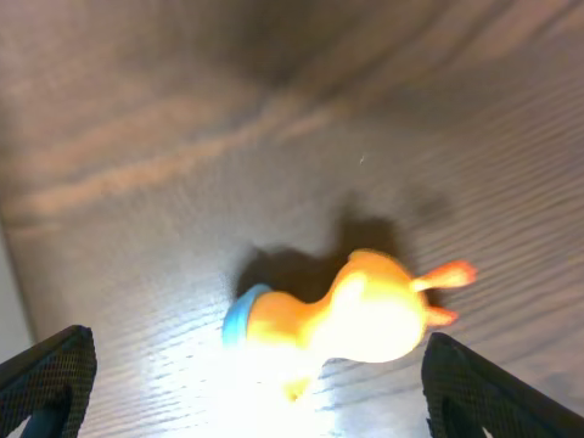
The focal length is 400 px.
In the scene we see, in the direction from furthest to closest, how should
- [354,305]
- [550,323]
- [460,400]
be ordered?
[550,323] > [354,305] > [460,400]

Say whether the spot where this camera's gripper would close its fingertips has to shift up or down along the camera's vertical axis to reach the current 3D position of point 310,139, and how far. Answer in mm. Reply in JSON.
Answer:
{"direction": "up", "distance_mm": 79}

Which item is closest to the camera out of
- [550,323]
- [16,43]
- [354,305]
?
[354,305]

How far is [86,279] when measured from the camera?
22.9 cm

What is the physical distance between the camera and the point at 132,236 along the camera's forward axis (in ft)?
0.74

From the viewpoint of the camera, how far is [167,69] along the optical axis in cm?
21.7

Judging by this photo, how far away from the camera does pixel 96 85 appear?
0.22 metres

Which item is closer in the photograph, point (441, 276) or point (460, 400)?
point (460, 400)

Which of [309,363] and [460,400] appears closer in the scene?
[460,400]

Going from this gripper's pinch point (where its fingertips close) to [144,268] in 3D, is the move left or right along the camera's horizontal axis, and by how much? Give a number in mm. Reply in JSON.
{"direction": "left", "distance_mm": 79}

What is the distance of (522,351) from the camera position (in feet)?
0.79

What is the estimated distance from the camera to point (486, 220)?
0.23 m

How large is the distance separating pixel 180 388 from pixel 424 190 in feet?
0.61

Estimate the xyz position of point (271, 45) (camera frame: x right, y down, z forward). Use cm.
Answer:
(-1.1, -9.6, 21.7)

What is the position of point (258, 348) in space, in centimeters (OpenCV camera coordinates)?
(-1.7, 6.3, 19.1)

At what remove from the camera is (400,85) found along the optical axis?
221 mm

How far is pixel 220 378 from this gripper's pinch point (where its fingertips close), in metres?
0.16

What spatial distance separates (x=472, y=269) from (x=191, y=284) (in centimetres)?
16.2

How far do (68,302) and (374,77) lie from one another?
0.22 meters

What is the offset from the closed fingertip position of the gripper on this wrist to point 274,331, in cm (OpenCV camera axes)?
(0.1, 2.0, 9.8)

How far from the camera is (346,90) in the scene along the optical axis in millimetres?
221

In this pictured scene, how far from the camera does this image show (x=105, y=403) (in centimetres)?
23.8

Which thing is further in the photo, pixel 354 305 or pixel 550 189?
pixel 550 189

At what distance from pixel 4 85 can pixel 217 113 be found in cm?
12.8

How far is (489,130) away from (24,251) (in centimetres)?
27.9

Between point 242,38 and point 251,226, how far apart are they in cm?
10.6

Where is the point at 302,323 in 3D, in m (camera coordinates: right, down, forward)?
(0.005, 0.051, 0.196)
